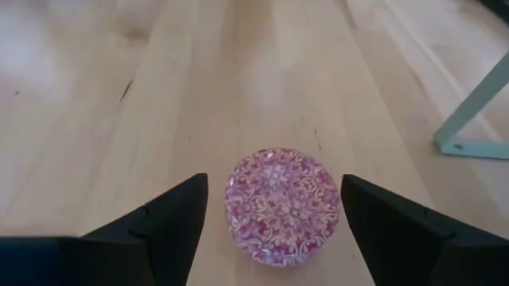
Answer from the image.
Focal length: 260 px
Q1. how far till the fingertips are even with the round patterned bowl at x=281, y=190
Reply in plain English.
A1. Estimated 0.023 metres.

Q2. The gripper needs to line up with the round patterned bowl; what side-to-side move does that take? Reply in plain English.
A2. 0.004 metres to the right or so.

